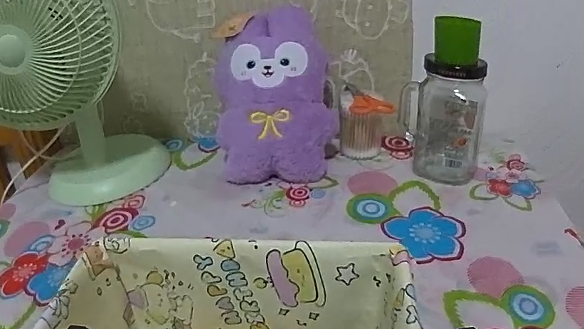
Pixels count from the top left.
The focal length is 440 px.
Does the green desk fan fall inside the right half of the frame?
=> no
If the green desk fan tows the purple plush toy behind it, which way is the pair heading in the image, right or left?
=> left
